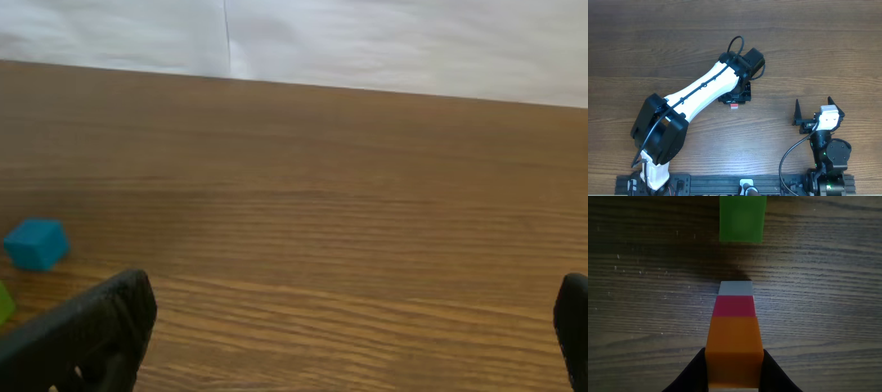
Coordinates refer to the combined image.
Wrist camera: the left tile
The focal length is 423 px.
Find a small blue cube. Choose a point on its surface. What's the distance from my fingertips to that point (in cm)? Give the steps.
Where the fingertips would meet: at (352, 294), depth ≈ 9.9 cm
Small blue cube: at (36, 245), depth ≈ 30.5 cm
Ahead = object depth - fingertip depth = 30.5 - 9.9 = 20.6 cm
Right of the fingertips ≈ -23.0 cm
Down from the fingertips ≈ 2.8 cm
Distance = √(ahead² + right² + down²) = √(20.6² + (-23.0)² + 2.8²) = 31.0 cm
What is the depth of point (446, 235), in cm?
37.0
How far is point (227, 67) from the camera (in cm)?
64.2
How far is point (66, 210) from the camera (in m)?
0.374
